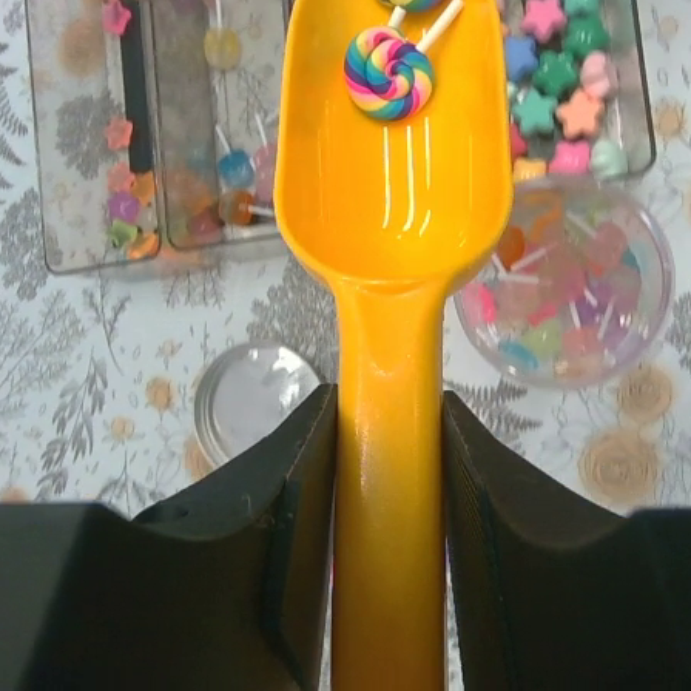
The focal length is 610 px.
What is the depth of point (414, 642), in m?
0.115
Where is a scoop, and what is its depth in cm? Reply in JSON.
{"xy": [392, 208], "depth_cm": 16.1}
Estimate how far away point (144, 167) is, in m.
0.387
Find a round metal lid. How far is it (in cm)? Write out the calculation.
Location: (247, 391)
Edges: (199, 440), (289, 349)
Apparent size = √((289 - 199)² + (440 - 349)²) = 128 px
True size ≈ 8.0 cm
Distance from the camera = focal length · true size / apparent size = 610 · 8.0 / 128 = 38.1 cm
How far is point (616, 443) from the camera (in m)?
0.317
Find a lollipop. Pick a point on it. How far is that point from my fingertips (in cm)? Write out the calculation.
Where the fingertips would meet: pixel (386, 399), depth ≈ 14.9 cm
Lollipop: pixel (389, 73), depth ≈ 16.7 cm
Forward = object depth - fingertip depth = 16.7 - 14.9 = 1.8 cm
Right of the fingertips ≈ 0.1 cm
Down from the fingertips ≈ -8.8 cm
Straight-line distance = √(forward² + right² + down²) = √(1.8² + 0.1² + (-8.8)²) = 9.0 cm
